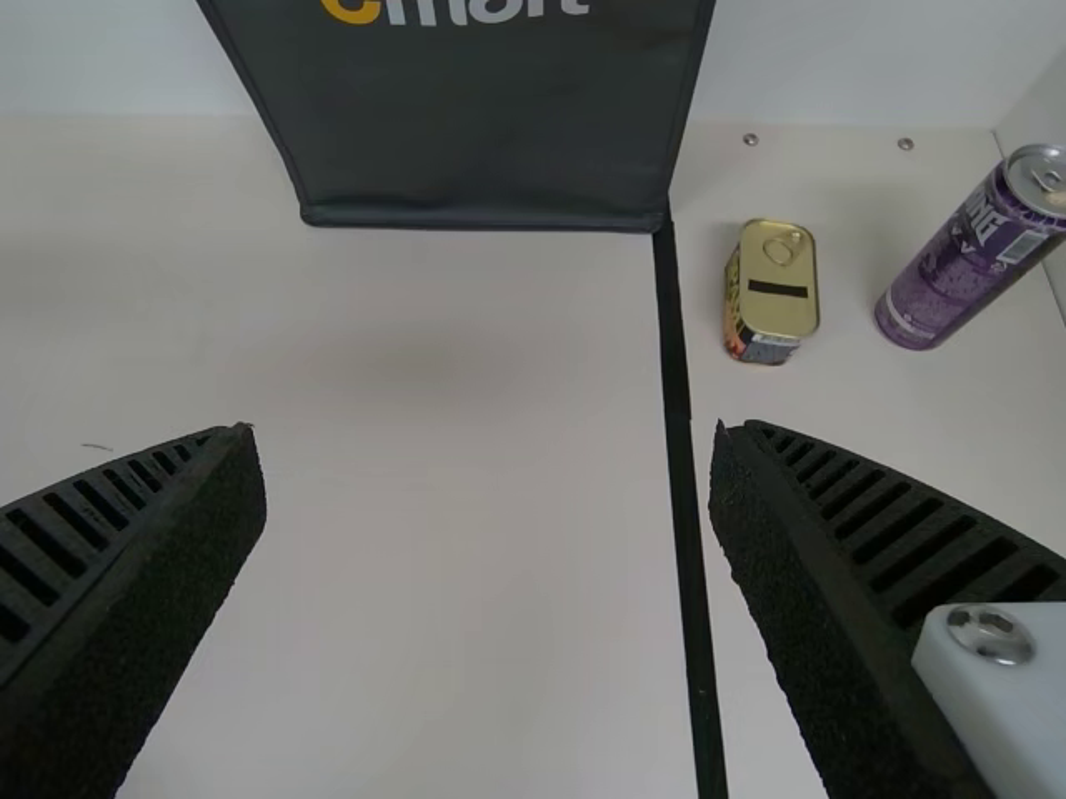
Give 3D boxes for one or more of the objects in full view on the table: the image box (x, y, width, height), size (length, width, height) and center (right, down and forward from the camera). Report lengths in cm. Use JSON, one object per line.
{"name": "gold rectangular tin can", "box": [725, 220, 94, 145], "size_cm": [10.1, 6.1, 4.9], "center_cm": [17.1, -7.4, 48.5]}

